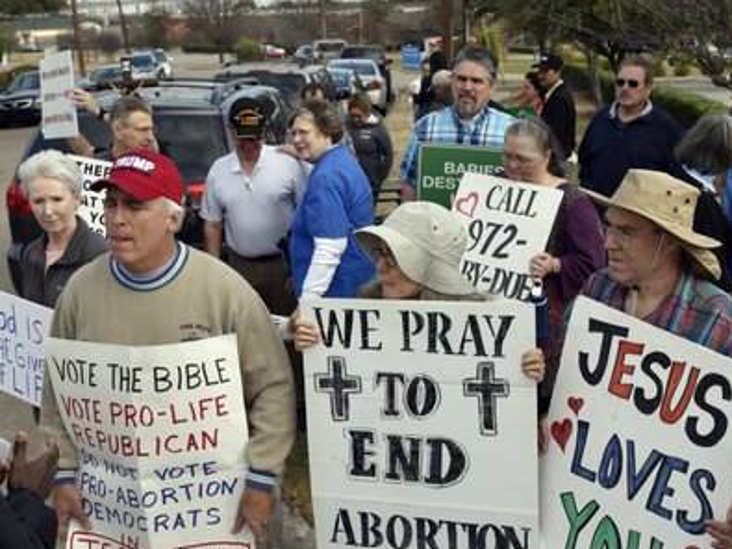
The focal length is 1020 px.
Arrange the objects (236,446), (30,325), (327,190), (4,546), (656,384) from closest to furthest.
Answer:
(4,546) < (656,384) < (236,446) < (30,325) < (327,190)

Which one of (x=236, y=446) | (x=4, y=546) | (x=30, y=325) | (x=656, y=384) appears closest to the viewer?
(x=4, y=546)

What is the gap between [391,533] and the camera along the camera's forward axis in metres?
3.21

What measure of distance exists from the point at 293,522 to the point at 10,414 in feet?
9.29

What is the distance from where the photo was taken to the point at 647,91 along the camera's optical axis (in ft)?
21.3

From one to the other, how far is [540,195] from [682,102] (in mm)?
16370

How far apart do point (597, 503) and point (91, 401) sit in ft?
5.26

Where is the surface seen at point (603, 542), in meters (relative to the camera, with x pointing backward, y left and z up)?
(-2.98, -0.71, -0.80)

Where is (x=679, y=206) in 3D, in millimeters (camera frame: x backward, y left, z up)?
(-2905, -903, 196)

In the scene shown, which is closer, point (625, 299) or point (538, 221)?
point (625, 299)

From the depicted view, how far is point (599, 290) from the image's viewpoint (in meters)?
3.19

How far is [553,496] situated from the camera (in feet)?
10.2

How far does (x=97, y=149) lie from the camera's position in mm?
9748

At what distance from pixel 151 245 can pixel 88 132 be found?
777 cm

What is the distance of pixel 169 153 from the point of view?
31.2 ft

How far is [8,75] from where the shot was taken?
4533 cm

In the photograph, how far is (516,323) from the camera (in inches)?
115

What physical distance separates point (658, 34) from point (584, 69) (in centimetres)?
2412

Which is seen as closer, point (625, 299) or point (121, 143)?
point (625, 299)

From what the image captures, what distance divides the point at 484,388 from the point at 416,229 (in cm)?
55

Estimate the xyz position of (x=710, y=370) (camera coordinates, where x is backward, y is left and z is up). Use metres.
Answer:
(-2.66, -0.92, -0.25)

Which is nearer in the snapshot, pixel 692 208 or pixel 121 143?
pixel 692 208

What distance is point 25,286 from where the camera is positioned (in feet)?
16.0
